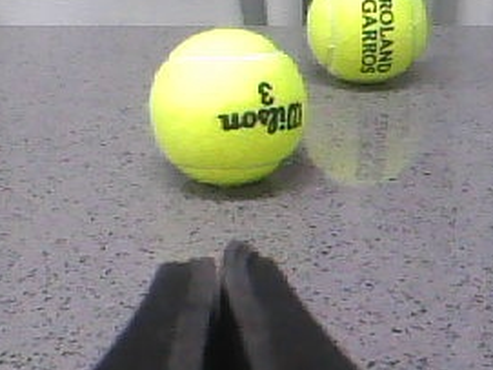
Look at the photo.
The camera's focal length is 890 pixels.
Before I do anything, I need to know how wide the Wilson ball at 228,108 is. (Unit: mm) I'd say 67 millimetres.
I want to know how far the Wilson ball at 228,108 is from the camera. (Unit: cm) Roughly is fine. It's roughly 36 centimetres from the lens.
